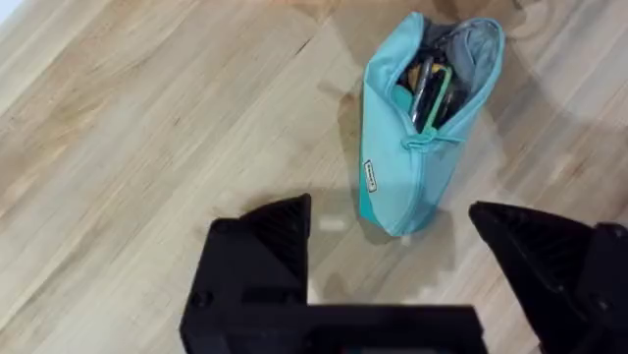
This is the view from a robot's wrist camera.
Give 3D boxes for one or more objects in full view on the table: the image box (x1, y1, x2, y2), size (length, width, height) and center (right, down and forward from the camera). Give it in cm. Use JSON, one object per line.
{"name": "light blue pencil case", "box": [359, 13, 505, 236], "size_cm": [23.6, 11.5, 9.0], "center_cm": [10.1, -6.2, 37.4]}

